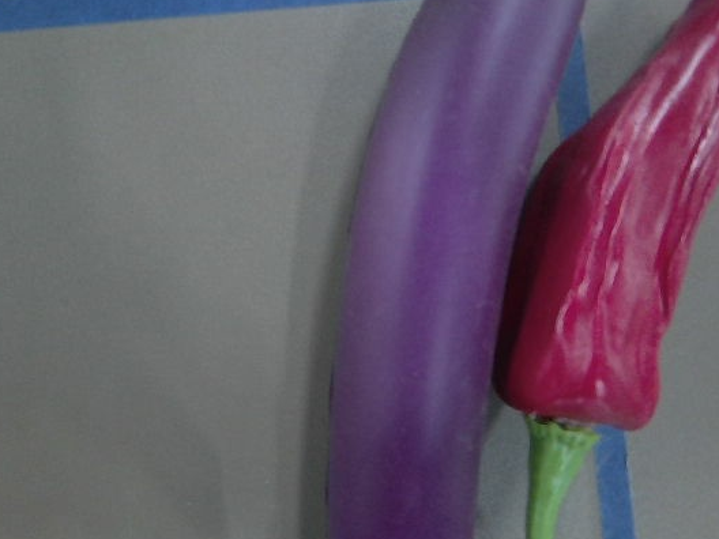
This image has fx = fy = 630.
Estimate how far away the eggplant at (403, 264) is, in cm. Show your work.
Physical size ≈ 3.7 cm
Edges: (349, 254), (504, 284)
Apparent size = √((504 - 349)² + (284 - 254)²) = 158 px
Depth = focal length × physical size / apparent size = 630 × 3.7 / 158 = 14.8 cm
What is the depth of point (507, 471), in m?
0.181
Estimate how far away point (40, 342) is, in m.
0.174
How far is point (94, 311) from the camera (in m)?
0.175
